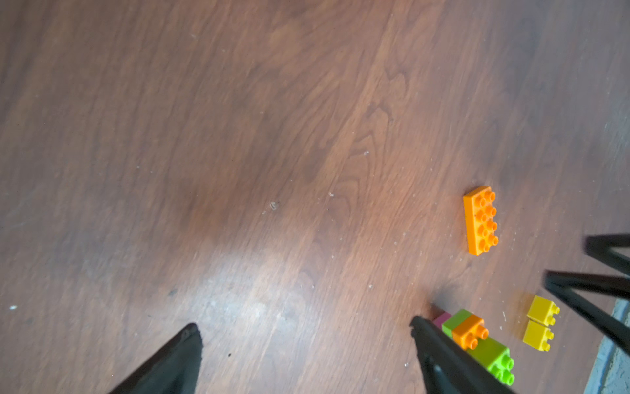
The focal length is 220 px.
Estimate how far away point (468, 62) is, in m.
0.211
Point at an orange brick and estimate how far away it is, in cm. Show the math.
Location: (480, 211)
Edges: (478, 187), (485, 251)
Apparent size = √((485 - 478)² + (251 - 187)²) = 64 px
Physical size ≈ 6.6 cm
Depth = focal length · physical size / apparent size = 220 · 6.6 / 64 = 22.7 cm
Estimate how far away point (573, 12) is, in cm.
27.3
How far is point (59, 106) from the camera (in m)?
0.105
